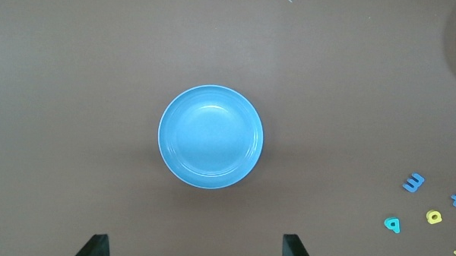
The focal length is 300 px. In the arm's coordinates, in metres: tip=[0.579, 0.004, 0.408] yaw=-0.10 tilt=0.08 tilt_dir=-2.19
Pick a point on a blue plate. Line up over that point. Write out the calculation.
Blue plate: pixel (210, 126)
Going straight down, the gripper lands at: (218, 129)
Offset right in the picture ≈ -0.016 m
Offset up in the picture ≈ 0.005 m
Picture right, in the arm's axes = (cos(yaw), sin(yaw)) = (cos(-0.10), sin(-0.10)) = (0.995, -0.100)
Picture up, in the arm's axes = (-sin(yaw), cos(yaw)) = (0.100, 0.995)
Move = offset right * picture right + offset up * picture up = -0.016 * (0.995, -0.100) + 0.005 * (0.100, 0.995) = (-0.015, 0.007) m
Goal = tip + move = (0.579, 0.004) + (-0.015, 0.007) = (0.564, 0.011) m
Distance to move = sqrt((-0.015)^2 + 0.007^2) = 0.017 m
Lined up before the move (within 0.02 m)? 0.017 < 0.02, so yes
